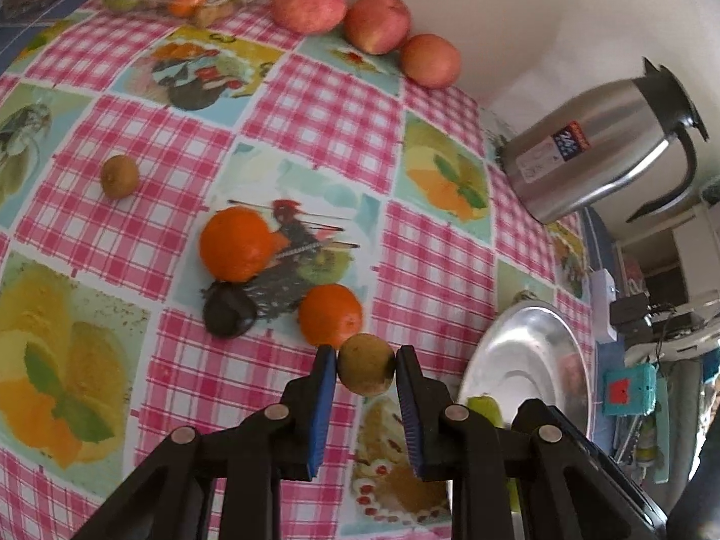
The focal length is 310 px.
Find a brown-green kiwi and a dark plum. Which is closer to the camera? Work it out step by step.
Brown-green kiwi: at (367, 373), depth ≈ 11.2 cm
Dark plum: at (229, 313), depth ≈ 14.0 cm
Compare the depths: 11.2 < 14.0
Closer to the camera: brown-green kiwi
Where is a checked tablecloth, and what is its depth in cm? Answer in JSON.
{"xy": [305, 117], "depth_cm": 21.8}
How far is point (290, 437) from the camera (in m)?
0.069
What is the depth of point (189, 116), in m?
0.172
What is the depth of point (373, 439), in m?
0.174
